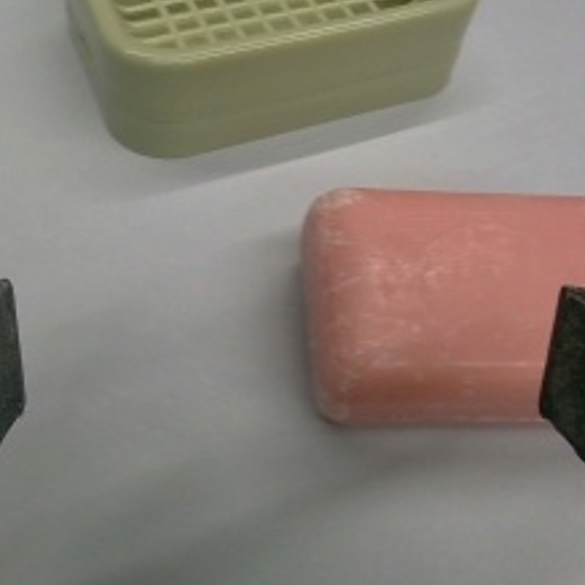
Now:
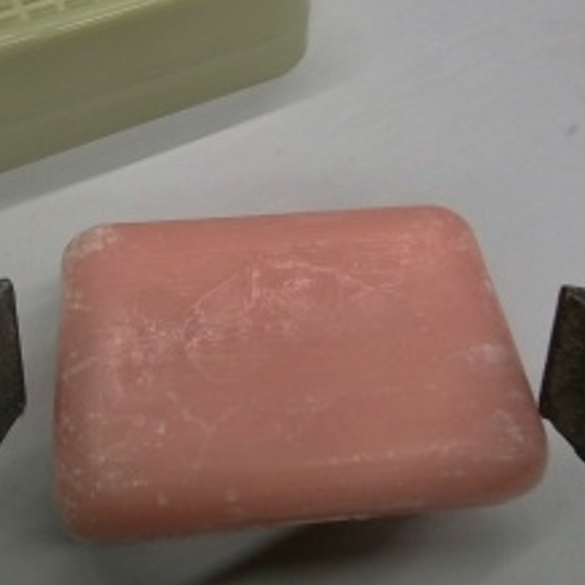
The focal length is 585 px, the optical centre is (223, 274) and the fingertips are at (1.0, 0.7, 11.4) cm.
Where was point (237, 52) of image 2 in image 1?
[405, 73]
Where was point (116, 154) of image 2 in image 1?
[306, 145]
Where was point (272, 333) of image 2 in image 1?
[487, 273]
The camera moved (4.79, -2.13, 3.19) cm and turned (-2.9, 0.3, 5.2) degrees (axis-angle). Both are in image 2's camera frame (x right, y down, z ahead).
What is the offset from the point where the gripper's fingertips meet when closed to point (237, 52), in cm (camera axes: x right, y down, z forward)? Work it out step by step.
In image 1: (405, 73)
Lens distortion: small
Without the rotation = (405, 73) rotated by (2.9, -0.3, -5.2) degrees = (385, 24)
Parallax in x = 385 - 237 = 148 px
Pixels from centre = 385 - 223 = 162 px
Depth = (focal length * move right - pixels from centre * move ahead) / parallax = (585 * 4.79 - 162 * 3.19) / 148 = (2802.15 - 516.78) / 148 = 2285.37 / 148 = 15.4 cm
Right of the camera = (x - centre x) * depth / focal length = (237 - 223) * 15.4 / 585 = 0.4 cm
Down from the camera = (y - centre y) * depth / focal length = (52 - 274) * 15.4 / 585 = -5.8 cm
Offset = (right, down, depth) - fingertips = (0.4, -5.8, 15.4) - (1.0, 0.7, 11.4) = (-0.6, -6.5, 4.0) cm
Between the fingers? no
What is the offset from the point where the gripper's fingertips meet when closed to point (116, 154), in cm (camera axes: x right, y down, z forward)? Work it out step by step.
In image 1: (306, 145)
Lens distortion: small
Without the rotation = (306, 145) rotated by (2.9, -0.3, -5.2) degrees = (290, 107)
Parallax in x = 290 - 116 = 174 px
Pixels from centre = 290 - 223 = 67 px
Depth = (focal length * move right - pixels from centre * move ahead) / parallax = (585 * 4.79 - 67 * 3.19) / 174 = (2802.15 - 213.73) / 174 = 2588.42 / 174 = 14.9 cm
Right of the camera = (x - centre x) * depth / focal length = (116 - 223) * 14.9 / 585 = -2.7 cm
Down from the camera = (y - centre y) * depth / focal length = (154 - 274) * 14.9 / 585 = -3.1 cm
Offset = (right, down, depth) - fingertips = (-2.7, -3.1, 14.9) - (1.0, 0.7, 11.4) = (-3.7, -3.8, 3.5) cm
Between the fingers? no
